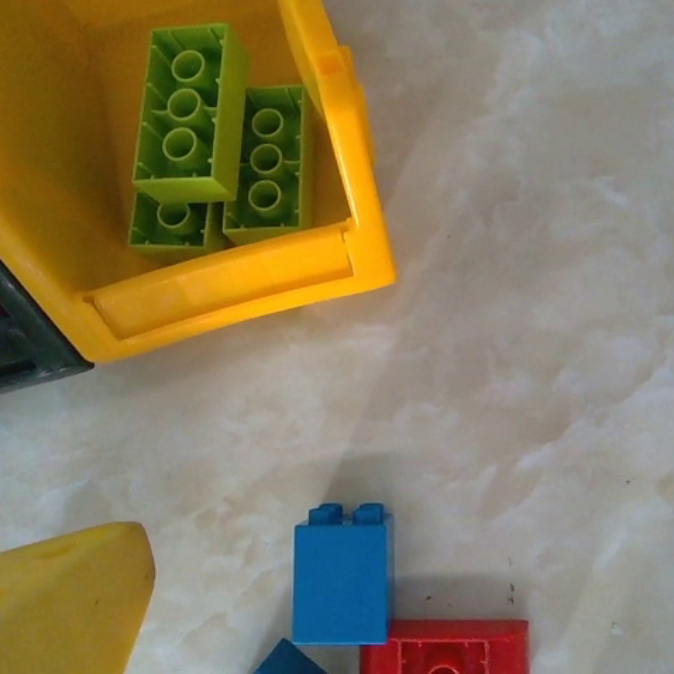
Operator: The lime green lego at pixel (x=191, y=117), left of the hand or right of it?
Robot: left
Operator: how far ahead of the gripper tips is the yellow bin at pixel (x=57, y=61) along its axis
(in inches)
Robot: 7.2in
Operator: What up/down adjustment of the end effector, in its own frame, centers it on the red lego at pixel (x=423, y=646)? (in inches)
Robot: down 4.2in
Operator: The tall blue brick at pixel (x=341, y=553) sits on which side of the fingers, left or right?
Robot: left
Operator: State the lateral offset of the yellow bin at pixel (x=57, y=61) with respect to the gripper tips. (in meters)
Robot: left 0.149m
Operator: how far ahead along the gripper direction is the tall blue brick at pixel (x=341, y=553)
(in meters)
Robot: 0.070m
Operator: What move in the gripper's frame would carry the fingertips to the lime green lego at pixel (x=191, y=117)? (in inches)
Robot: left 3.3in, up 2.3in, forward 5.9in
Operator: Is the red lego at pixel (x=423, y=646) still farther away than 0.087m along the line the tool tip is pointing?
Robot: no
